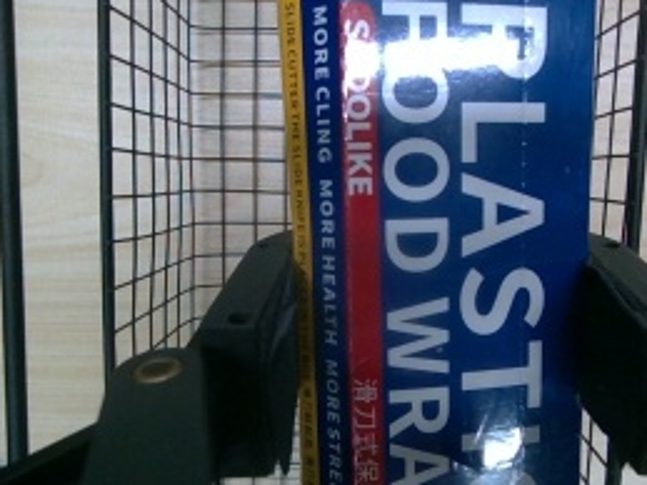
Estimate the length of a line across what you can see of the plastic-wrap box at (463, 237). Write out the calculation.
Physical size ~ 4.6 cm
Edge pixels: (296, 237), (585, 237)
Size in the image = 585 - 296 = 289 px
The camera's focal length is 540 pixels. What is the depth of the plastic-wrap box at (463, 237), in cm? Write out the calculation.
Distance from the camera = focal length * physical size / size in the image = 540 * 4.6 / 289 = 8.6 cm
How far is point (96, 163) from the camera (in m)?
0.22
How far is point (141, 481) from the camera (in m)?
0.05
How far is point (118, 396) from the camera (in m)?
0.06
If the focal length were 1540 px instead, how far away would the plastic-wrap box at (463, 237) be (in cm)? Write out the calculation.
Distance from the camera = focal length * physical size / size in the image = 1540 * 4.6 / 289 = 24.5 cm
